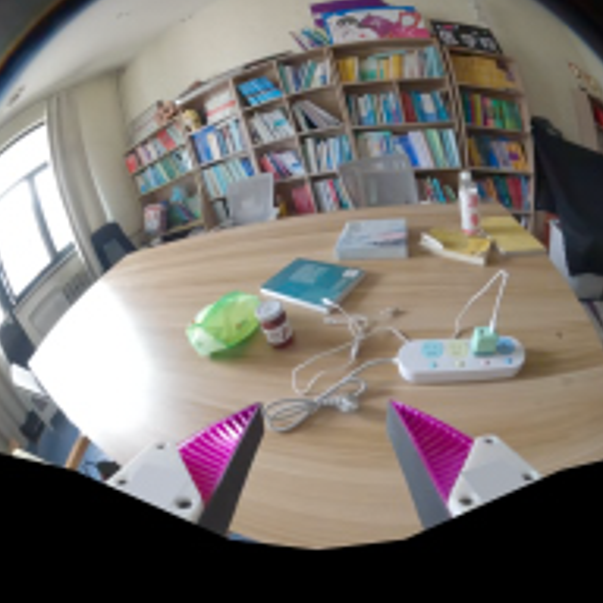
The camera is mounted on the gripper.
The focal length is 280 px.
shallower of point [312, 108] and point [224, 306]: point [224, 306]
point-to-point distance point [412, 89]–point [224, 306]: 1.99 meters
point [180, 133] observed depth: 2.03 meters
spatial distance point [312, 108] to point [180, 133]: 1.29 meters
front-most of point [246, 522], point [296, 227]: point [246, 522]
